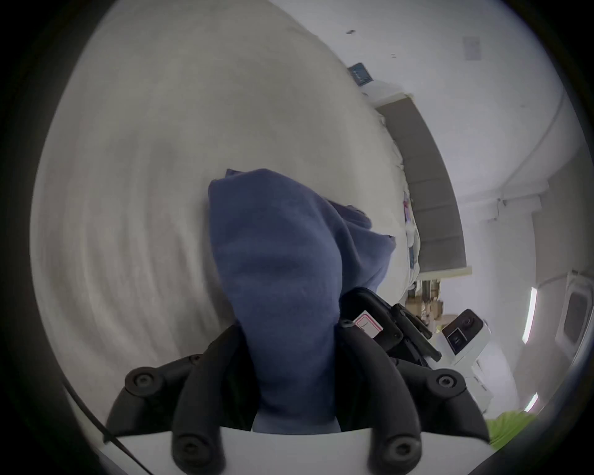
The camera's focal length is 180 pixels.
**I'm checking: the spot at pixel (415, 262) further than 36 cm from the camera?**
yes

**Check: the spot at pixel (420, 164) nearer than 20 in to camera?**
no

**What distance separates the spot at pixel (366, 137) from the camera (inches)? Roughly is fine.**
It's 16 in away.

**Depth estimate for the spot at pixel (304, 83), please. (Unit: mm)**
The camera is 243 mm from the spot at pixel (304, 83).

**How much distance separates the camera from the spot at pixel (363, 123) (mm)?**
443 mm, roughly.

